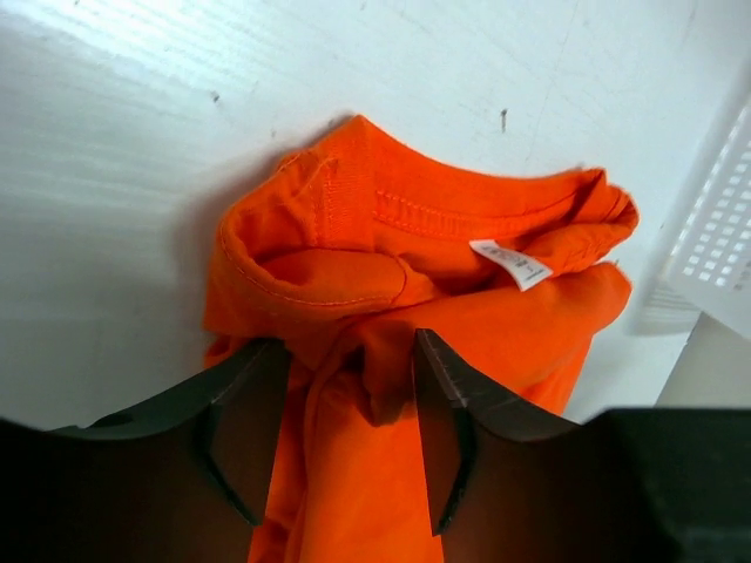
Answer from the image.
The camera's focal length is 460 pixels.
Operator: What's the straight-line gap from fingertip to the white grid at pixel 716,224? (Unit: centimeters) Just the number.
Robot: 39.2
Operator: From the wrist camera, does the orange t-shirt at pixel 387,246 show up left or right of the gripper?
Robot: right
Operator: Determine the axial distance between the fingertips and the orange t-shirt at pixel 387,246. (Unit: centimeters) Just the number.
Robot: 3.7
